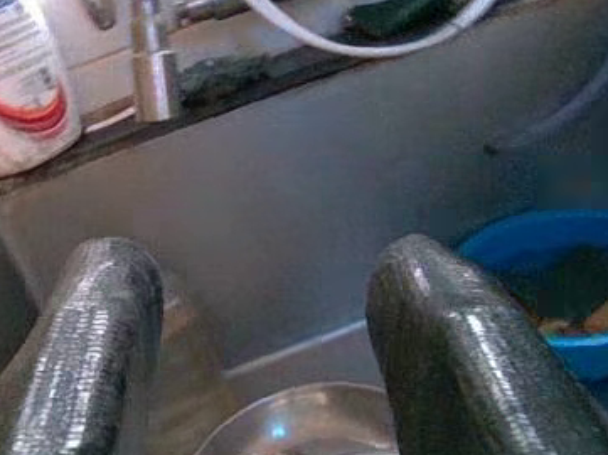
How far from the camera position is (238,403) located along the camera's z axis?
51.3 centimetres

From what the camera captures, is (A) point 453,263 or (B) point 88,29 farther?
(B) point 88,29

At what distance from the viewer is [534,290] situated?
53.2cm

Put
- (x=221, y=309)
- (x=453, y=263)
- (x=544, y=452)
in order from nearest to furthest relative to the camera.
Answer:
1. (x=544, y=452)
2. (x=453, y=263)
3. (x=221, y=309)

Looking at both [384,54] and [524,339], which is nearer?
[524,339]

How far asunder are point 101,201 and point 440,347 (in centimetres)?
42.1

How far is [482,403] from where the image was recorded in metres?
0.066

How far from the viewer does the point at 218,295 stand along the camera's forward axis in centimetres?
51.6

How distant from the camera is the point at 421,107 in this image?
0.509 m

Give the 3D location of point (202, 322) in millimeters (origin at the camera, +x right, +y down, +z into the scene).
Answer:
(-75, 70, 485)

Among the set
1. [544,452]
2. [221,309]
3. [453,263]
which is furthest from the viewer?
[221,309]

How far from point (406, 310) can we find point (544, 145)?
50.0cm

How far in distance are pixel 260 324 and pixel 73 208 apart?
0.574 ft

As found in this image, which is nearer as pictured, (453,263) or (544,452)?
(544,452)

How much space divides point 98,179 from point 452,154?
268mm

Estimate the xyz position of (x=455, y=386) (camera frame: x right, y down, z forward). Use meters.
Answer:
(0.015, 0.016, 0.071)

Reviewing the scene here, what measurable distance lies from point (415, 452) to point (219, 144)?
15.95 inches

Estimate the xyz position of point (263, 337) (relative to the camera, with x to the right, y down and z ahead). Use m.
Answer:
(-0.034, 0.089, 0.540)

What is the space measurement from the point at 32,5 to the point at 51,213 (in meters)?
0.145

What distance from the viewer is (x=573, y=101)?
54.1 centimetres

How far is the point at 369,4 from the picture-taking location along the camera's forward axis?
520 millimetres

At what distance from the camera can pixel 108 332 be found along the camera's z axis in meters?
0.069

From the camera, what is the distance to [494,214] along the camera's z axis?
22.11 inches
